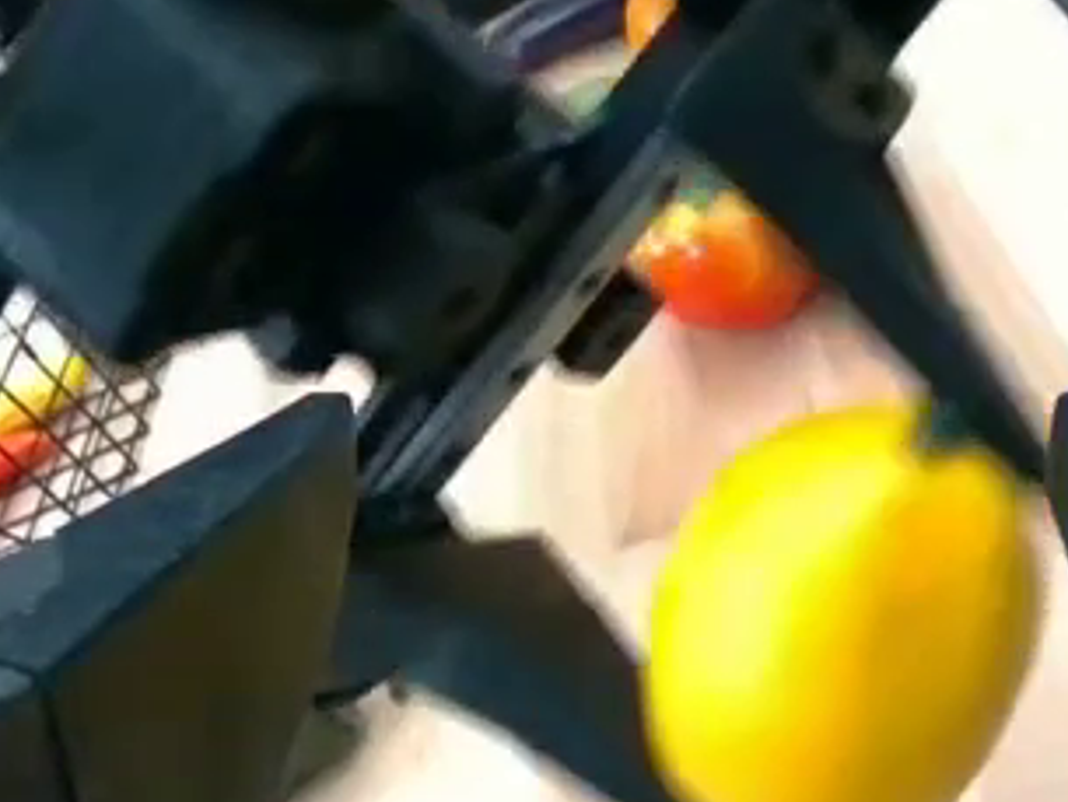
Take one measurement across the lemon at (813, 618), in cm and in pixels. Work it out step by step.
Real size ≈ 4.6 cm
Endpoints: (678, 551), (1007, 715)
Size in pixels = √((1007 - 678)² + (715 - 551)²) = 368 px
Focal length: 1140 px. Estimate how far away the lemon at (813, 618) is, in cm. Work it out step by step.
Distance from the camera = focal length · real size / size in pixels = 1140 · 4.6 / 368 = 14.2 cm
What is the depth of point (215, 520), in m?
0.078
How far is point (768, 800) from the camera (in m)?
0.140
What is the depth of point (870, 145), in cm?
17.9
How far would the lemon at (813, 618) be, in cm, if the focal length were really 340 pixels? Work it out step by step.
Distance from the camera = focal length · real size / size in pixels = 340 · 4.6 / 368 = 4.2 cm
